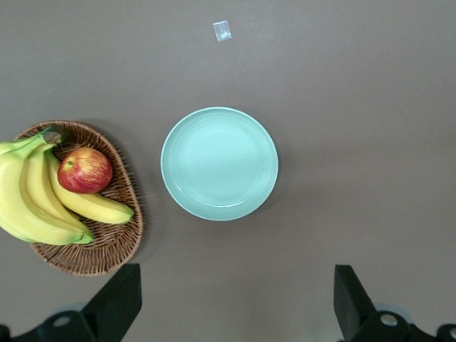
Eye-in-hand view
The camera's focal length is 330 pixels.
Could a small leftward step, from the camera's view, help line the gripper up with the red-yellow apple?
Yes.
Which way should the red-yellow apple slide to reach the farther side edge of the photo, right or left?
Right.
